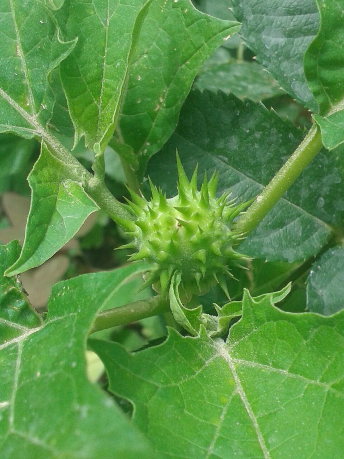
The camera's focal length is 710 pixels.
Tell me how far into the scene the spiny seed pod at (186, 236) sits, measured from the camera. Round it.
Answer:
19 centimetres
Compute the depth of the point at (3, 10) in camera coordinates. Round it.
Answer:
21 centimetres
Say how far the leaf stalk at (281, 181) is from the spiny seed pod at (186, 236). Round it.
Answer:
4 centimetres
